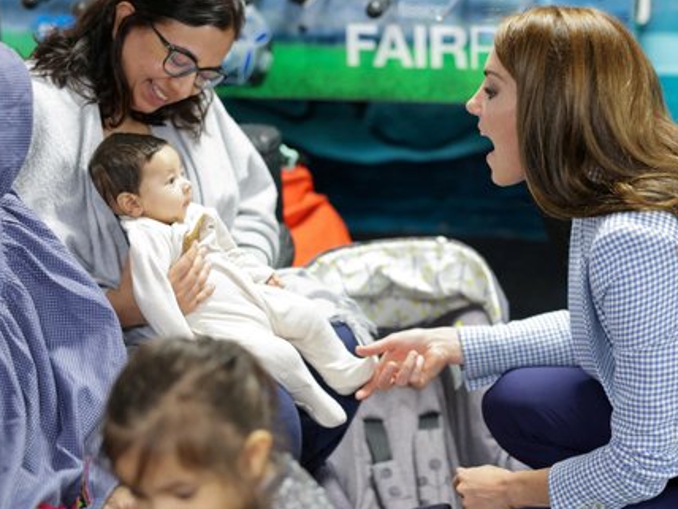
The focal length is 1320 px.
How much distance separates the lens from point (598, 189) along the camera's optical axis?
2.00 metres

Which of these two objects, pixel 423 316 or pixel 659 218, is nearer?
pixel 659 218

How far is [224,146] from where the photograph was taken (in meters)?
2.76

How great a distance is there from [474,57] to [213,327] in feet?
4.71

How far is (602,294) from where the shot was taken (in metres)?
1.97

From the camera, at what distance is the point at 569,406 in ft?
7.64

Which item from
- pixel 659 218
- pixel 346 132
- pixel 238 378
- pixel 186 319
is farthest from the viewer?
pixel 346 132

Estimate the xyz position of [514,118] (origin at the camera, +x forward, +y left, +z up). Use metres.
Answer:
(2.07, -0.28, 0.21)

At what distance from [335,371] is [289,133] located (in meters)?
1.92

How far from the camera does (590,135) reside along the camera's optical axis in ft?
6.52

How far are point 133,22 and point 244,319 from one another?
58cm

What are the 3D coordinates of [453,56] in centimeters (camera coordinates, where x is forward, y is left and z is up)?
(352, -31, 53)

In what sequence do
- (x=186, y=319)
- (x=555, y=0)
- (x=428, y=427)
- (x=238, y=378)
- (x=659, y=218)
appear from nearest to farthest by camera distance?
(x=238, y=378)
(x=659, y=218)
(x=186, y=319)
(x=428, y=427)
(x=555, y=0)

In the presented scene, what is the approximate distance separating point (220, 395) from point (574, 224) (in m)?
0.79

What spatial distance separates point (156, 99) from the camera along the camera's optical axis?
98.2 inches

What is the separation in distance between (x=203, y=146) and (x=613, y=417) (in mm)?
1069

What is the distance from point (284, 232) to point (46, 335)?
3.81 ft

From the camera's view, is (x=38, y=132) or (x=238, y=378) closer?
(x=238, y=378)

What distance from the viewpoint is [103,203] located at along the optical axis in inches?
94.9

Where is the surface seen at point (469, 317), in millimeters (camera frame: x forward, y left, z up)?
(3129, -310, -150)

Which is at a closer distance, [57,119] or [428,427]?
[57,119]

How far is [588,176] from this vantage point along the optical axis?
2.01m

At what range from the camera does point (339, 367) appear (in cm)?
248
